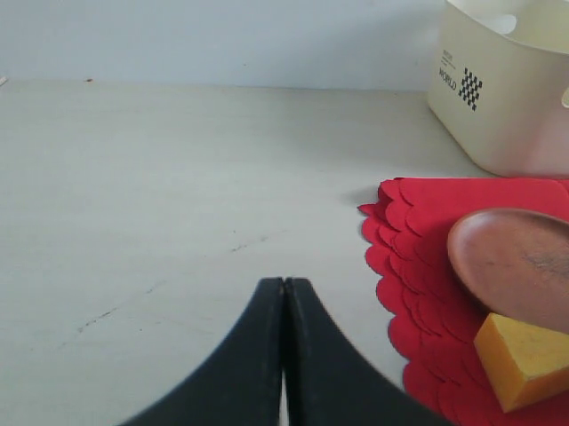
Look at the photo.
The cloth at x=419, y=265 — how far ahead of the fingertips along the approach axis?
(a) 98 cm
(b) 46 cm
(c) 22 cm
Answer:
c
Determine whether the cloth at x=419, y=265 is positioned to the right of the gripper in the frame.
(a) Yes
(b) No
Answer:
a
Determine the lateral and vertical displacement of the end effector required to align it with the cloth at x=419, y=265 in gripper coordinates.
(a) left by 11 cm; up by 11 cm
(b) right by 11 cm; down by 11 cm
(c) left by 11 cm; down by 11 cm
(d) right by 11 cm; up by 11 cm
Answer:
b
